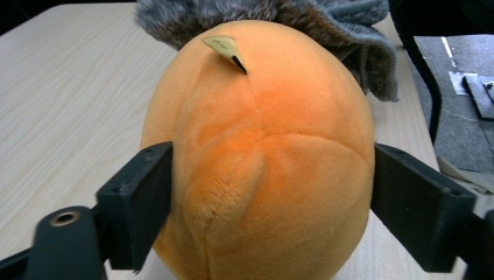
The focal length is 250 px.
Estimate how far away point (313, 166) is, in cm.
7.2
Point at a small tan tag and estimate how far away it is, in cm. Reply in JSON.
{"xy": [221, 43], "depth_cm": 7.8}
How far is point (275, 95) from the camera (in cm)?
7.4
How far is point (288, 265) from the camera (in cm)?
7.4
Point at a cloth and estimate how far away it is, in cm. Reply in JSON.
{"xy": [334, 21], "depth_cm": 13.2}
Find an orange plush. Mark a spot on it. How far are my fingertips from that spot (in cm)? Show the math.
Where the fingertips would meet: pixel (268, 156), depth ≈ 11.4 cm
Orange plush: pixel (268, 128), depth ≈ 7.2 cm
Ahead = object depth − fingertip depth = 7.2 − 11.4 = -4.2 cm
Right of the fingertips ≈ -0.3 cm
Down from the fingertips ≈ -1.1 cm
Straight-line distance = √(ahead² + right² + down²) = √((-4.2)² + (-0.3)² + (-1.1)²) = 4.4 cm
